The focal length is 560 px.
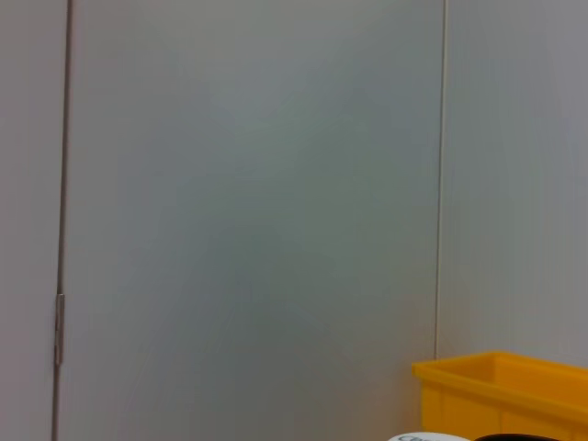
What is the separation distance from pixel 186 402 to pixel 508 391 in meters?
0.26

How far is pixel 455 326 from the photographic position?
0.64 m

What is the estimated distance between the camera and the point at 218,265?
443 millimetres

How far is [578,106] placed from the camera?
816mm

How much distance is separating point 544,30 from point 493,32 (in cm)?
13.1

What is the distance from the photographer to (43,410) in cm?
36.6

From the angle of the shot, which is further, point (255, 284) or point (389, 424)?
point (389, 424)

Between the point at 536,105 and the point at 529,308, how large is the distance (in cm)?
27.0

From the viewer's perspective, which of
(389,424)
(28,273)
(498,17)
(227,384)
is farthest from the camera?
(498,17)

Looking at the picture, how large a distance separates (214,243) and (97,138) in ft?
0.39

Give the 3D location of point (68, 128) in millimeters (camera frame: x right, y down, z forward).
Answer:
(-145, -63, 373)

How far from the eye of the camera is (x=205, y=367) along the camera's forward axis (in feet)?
1.43

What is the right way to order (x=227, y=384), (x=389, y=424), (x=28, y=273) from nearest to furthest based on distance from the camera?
(x=28, y=273) < (x=227, y=384) < (x=389, y=424)

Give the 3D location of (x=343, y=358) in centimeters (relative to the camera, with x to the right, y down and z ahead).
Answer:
(5.2, 12.7, 52.6)

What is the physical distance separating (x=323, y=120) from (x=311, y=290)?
15.5cm

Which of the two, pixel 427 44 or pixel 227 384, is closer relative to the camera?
pixel 227 384

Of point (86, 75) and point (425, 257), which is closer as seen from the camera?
point (86, 75)

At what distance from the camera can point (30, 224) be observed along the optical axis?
0.36 m

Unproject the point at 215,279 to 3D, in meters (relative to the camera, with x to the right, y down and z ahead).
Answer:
(-0.057, 0.045, 0.441)

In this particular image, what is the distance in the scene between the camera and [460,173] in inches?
25.31

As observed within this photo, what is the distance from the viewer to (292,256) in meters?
0.49

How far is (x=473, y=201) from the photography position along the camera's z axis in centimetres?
65.9

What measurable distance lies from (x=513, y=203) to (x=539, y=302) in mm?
149
